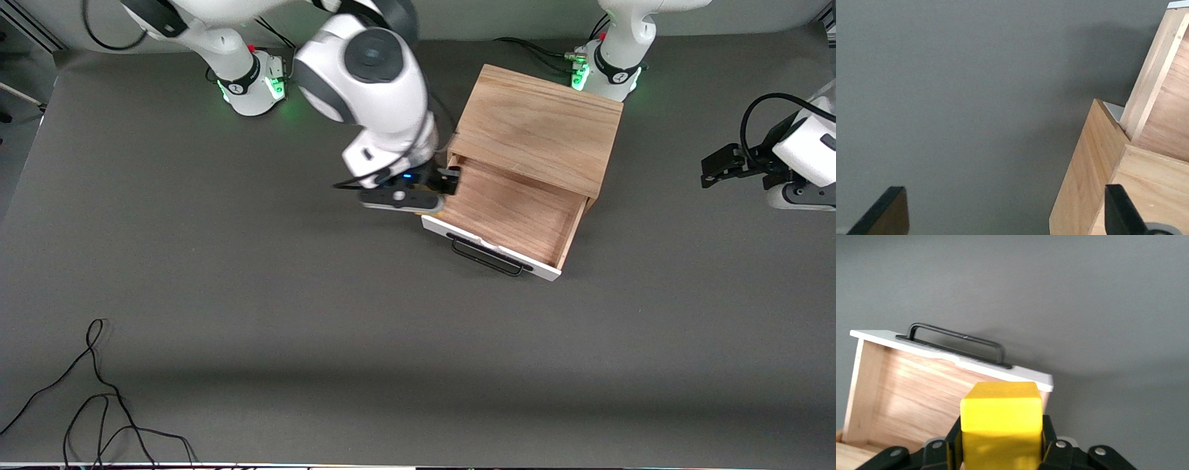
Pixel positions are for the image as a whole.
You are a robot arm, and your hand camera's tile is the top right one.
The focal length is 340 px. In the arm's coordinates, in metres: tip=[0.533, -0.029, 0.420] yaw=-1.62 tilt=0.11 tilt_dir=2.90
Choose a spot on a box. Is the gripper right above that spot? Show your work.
Box: pixel (1166, 217)
Where the gripper would land: (1028, 66)
Offset right in the image ~ 0.171 m
Offset up in the image ~ -0.157 m
Image right, in the arm's axes = (cos(yaw), sin(yaw)) = (cos(-1.62), sin(-1.62)) = (-0.049, -0.999)
Image up, in the arm's axes = (-sin(yaw), cos(yaw)) = (0.999, -0.049)
Move = offset right * image right + offset up * image up = 0.171 * (-0.049, -0.999) + (-0.157) * (0.999, -0.049) = (-0.165, -0.163) m
Goal = tip + move = (0.533, -0.029) + (-0.165, -0.163) = (0.368, -0.192) m
Distance to move = sqrt((-0.165)**2 + (-0.163)**2) = 0.232 m
Lined up (within 0.02 m)? 0.232 >= 0.02, so no
